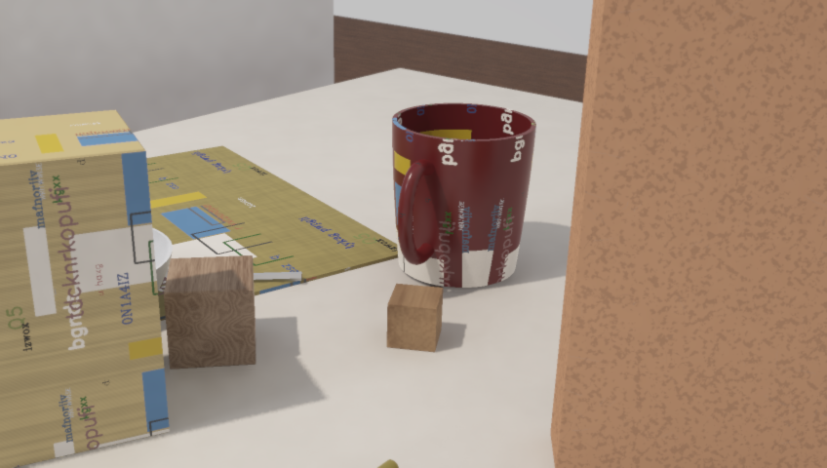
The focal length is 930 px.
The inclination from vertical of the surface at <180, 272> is 90°.
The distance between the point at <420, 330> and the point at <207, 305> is 125 mm.
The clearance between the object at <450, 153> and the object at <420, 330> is 30 mm.
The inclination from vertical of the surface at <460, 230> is 4°.
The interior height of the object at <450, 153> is 103 mm.
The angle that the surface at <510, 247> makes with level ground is 85°.
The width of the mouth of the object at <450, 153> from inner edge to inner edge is 92 mm.
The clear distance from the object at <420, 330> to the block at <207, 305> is 78 mm.
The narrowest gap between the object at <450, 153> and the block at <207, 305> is 94 mm.
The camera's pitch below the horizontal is 22°.
